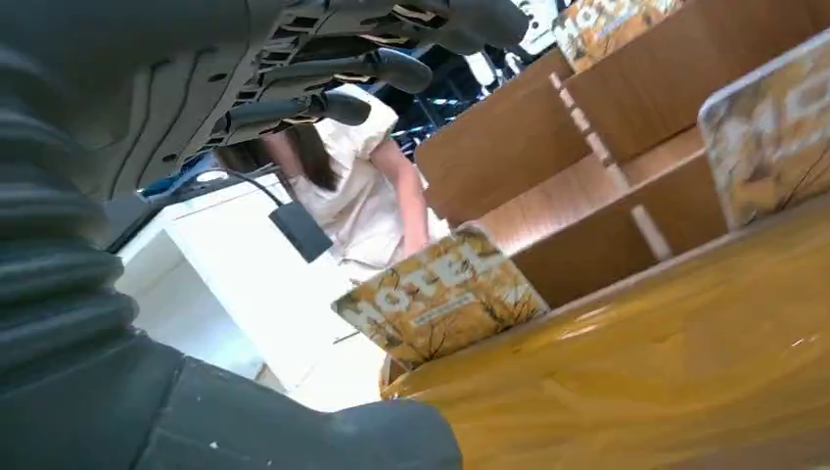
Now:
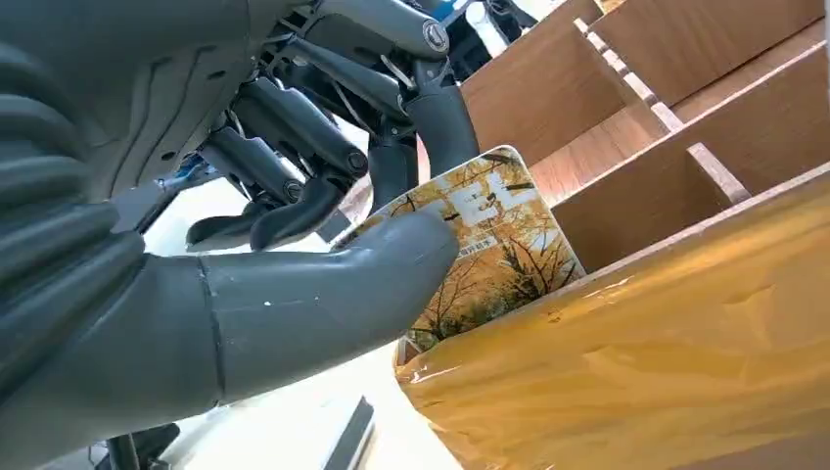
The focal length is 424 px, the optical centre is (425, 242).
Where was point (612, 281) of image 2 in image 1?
[562, 321]
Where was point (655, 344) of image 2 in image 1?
[597, 373]
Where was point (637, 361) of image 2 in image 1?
[583, 387]
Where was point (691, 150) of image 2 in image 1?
[633, 211]
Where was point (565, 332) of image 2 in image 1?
[524, 361]
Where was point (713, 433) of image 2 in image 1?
[645, 449]
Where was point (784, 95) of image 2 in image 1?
[704, 172]
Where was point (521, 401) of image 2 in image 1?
[487, 419]
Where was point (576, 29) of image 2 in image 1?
[550, 84]
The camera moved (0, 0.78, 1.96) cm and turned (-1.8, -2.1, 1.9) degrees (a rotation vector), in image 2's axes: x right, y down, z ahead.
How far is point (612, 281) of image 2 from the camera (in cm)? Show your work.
Same point in image 1: (562, 321)
Lens distortion: small
Without the rotation = (562, 321) rotated by (1.8, 2.1, -1.9) degrees = (581, 303)
Disparity in x = 581 − 612 = -31 px
Pixels from centre = 581 − 425 = 156 px
Depth = (focal length × move right − pixels from centre × move ahead) / disparity = (424 × 0 − 156 × 1.96) / (-31) = (0 − 305.76) / (-31) = -305.76 / (-31) = 9.9 cm
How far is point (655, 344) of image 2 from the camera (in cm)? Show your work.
Same point in image 1: (597, 373)
Lens distortion: small
Without the rotation = (597, 373) rotated by (1.8, 2.1, -1.9) degrees = (618, 354)
Disparity in x = 618 − 655 = -37 px
Pixels from centre = 618 − 425 = 193 px
Depth = (focal length × move right − pixels from centre × move ahead) / disparity = (424 × 0 − 193 × 1.96) / (-37) = (0 − 378.28) / (-37) = -378.28 / (-37) = 10.2 cm
